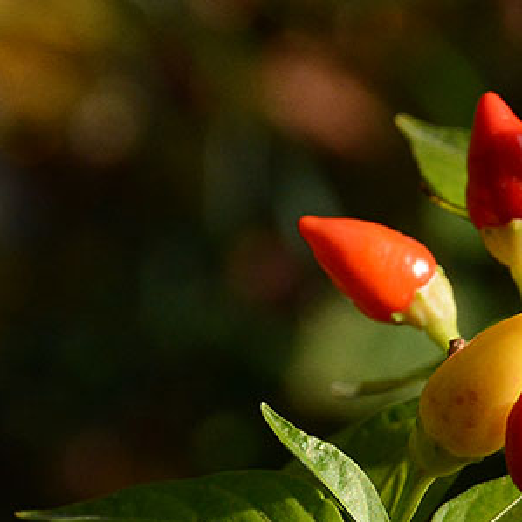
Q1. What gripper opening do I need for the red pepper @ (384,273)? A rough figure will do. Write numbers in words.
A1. one centimetre

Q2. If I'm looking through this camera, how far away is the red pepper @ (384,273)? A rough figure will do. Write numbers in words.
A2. twenty-eight centimetres

